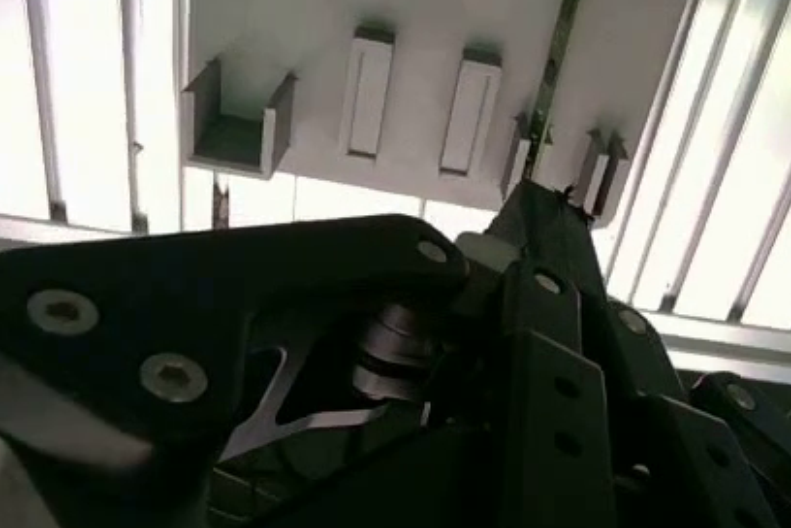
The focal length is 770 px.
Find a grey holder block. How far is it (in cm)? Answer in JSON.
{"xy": [227, 142], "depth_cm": 33.3}
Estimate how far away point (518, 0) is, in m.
0.325
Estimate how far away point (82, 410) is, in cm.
6.6
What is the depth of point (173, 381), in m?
0.072
